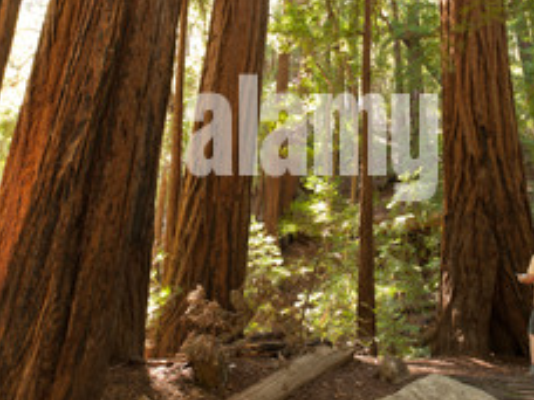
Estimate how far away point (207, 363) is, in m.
3.191
